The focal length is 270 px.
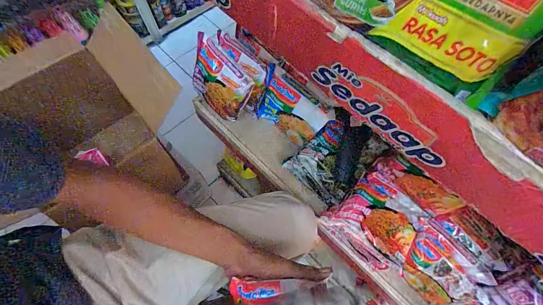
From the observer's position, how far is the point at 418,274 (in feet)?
1.50

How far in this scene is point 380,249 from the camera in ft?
1.40

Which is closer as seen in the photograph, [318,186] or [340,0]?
[340,0]

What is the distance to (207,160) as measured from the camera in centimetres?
126.2

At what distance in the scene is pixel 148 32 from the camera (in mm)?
1300

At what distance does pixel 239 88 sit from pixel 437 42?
41.4cm

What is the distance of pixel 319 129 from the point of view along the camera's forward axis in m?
0.53

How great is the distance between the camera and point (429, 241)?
1.466ft

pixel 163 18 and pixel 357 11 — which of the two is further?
pixel 163 18

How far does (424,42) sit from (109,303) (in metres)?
0.48

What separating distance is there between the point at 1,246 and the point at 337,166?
52.7 cm

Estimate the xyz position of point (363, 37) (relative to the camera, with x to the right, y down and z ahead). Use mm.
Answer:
(62, -78, 183)

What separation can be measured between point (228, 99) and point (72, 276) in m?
0.39

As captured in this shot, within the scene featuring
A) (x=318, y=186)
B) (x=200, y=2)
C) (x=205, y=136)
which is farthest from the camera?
(x=200, y=2)

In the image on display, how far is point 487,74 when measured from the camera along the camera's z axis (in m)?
0.16

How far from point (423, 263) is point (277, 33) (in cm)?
43.1

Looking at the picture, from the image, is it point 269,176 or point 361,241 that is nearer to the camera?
point 361,241

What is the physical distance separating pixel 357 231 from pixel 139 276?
339mm

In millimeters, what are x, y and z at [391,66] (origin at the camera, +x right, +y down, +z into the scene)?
(79, -56, 178)

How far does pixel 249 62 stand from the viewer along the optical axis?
55.2 cm

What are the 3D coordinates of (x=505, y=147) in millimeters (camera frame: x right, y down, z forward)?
(136, -3, 157)

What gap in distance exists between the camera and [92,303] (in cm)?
38.6

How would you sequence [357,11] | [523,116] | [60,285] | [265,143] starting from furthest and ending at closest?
[265,143] → [60,285] → [357,11] → [523,116]
